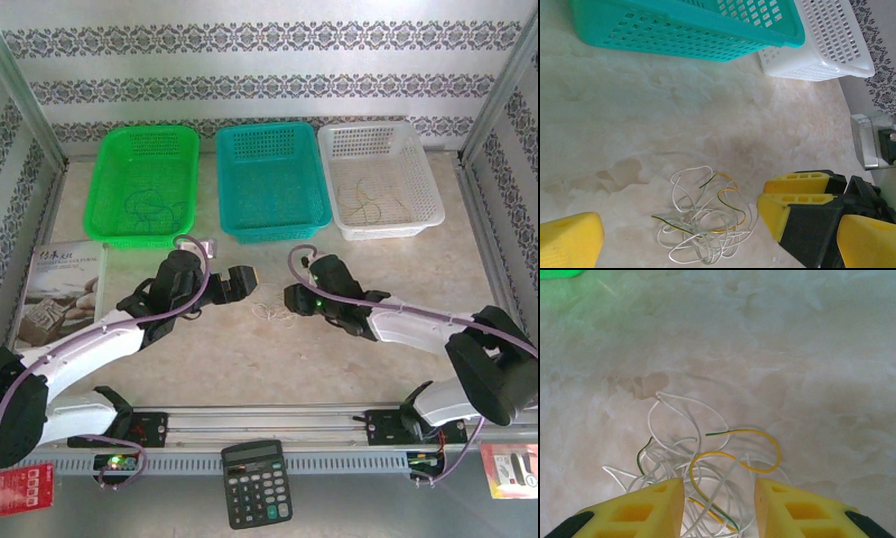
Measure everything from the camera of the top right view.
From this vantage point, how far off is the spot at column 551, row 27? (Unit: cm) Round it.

21 cm

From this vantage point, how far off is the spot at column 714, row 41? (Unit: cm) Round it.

25 cm

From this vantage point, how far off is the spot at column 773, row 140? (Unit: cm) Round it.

36 cm

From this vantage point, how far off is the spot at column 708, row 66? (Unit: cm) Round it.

32 cm

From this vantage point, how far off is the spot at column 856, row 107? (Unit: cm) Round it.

67 cm

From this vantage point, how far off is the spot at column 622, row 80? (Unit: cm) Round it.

23 cm

